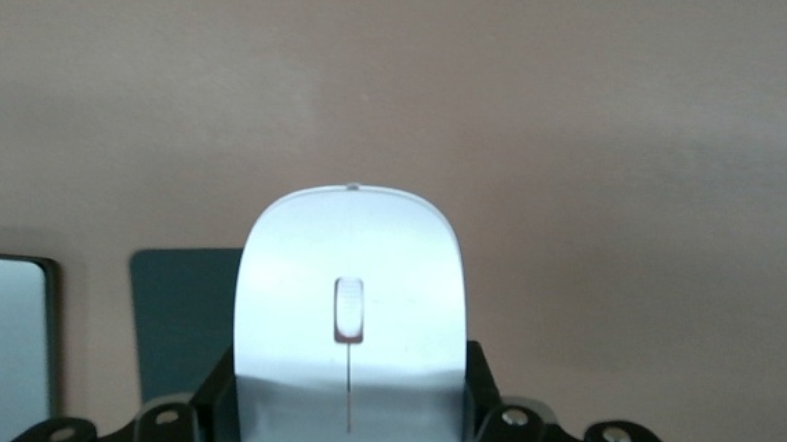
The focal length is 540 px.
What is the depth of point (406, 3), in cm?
32.4
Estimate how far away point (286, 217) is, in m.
0.127
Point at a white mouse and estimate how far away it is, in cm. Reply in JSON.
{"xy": [351, 314], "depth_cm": 12.5}
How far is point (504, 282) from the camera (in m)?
0.337
